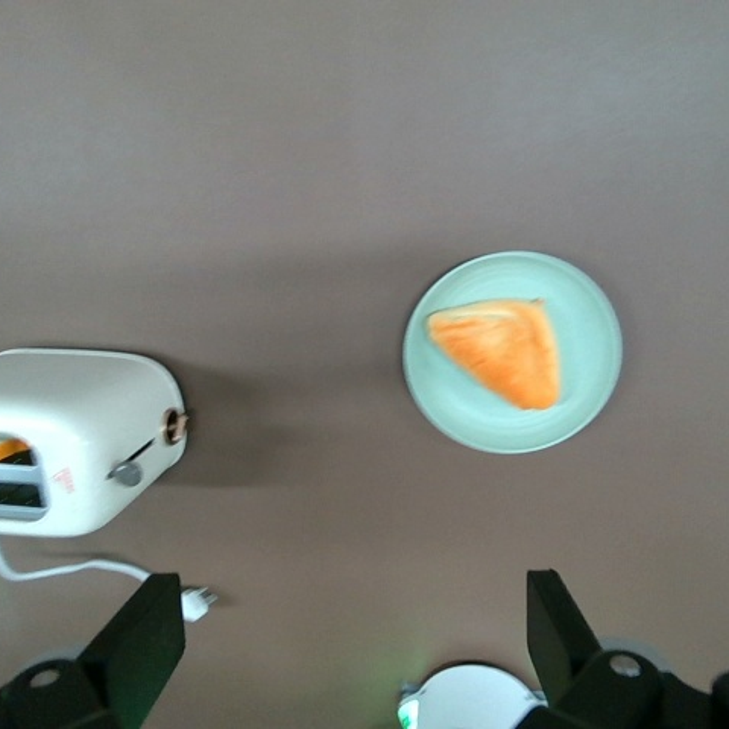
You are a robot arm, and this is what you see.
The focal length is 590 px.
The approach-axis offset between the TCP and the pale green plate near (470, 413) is four hundred thirty-one millimetres.
